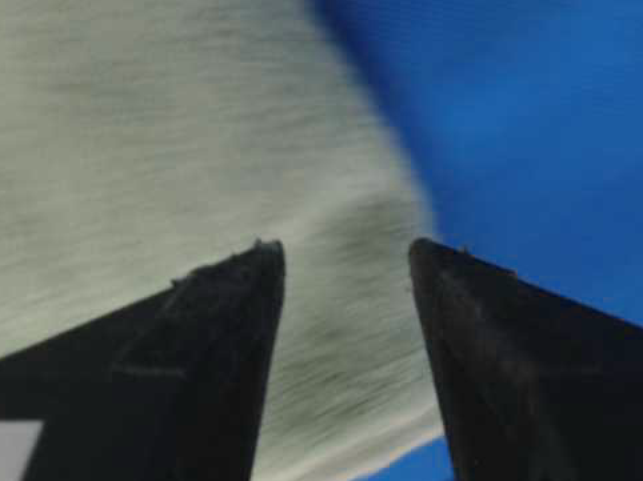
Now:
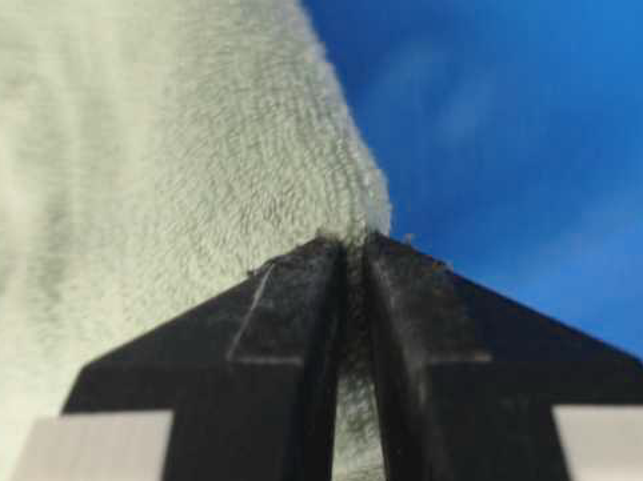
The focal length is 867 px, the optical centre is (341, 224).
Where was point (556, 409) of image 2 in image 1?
on the gripper
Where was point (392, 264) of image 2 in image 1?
on the gripper
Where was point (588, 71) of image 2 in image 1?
out of view
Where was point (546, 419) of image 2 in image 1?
on the gripper
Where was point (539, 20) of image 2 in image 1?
out of view
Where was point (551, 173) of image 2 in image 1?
out of view
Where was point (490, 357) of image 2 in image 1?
on the gripper
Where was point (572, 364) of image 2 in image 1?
on the gripper
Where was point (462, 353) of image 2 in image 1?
on the gripper
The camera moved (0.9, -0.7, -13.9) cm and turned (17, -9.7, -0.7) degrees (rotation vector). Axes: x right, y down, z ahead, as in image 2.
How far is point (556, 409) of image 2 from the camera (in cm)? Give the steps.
In image 1: it moves with the camera, so can't triangulate
Estimated depth ≈ 8.3 cm
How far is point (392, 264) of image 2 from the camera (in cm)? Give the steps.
In image 1: it moves with the camera, so can't triangulate
Estimated depth ≈ 13.2 cm
